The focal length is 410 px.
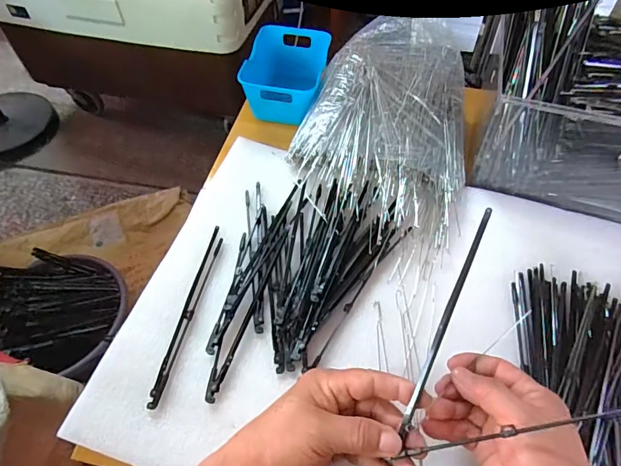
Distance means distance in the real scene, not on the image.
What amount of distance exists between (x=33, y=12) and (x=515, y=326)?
4.270 ft

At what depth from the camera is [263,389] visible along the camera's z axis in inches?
14.21

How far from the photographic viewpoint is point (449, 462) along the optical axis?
32.9 centimetres

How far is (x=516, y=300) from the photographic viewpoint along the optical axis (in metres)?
0.413

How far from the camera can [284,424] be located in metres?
0.284

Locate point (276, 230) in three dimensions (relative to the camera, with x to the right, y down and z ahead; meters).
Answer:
(-0.038, -0.002, 0.455)

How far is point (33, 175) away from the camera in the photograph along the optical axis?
1189 mm

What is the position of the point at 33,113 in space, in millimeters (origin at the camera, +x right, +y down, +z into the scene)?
(-866, -372, 1292)

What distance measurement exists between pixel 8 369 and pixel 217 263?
16.53 inches

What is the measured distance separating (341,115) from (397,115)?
2.68 inches

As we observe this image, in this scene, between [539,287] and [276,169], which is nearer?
[539,287]

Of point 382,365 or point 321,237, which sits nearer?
point 382,365

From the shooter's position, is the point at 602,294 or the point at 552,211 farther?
the point at 552,211

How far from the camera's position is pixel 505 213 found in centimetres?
48.0

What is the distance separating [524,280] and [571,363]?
92 mm

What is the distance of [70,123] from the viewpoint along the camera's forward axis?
51.98 inches

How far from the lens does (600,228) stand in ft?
1.583

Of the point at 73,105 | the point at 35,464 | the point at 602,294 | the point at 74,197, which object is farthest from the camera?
the point at 73,105

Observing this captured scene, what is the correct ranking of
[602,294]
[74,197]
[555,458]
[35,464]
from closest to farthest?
1. [555,458]
2. [602,294]
3. [35,464]
4. [74,197]

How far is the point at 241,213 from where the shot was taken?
468mm

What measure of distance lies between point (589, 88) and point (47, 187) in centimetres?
127.4

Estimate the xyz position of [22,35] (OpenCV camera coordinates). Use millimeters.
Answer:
(-775, -531, 1111)

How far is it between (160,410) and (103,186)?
0.998 m
